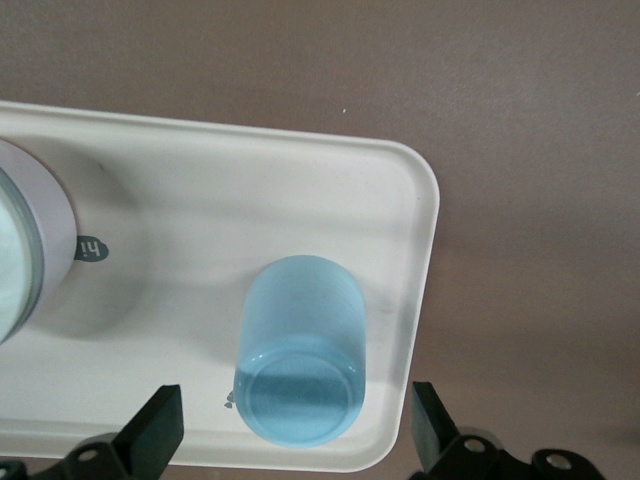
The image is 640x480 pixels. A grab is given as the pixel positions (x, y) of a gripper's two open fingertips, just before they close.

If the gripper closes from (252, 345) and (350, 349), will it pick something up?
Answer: No

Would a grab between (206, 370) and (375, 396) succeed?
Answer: Yes

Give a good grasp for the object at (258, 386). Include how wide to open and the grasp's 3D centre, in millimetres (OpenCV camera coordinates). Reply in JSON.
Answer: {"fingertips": [[217, 347], [384, 347]], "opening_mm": 78, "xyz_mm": [-10, 48, 181]}

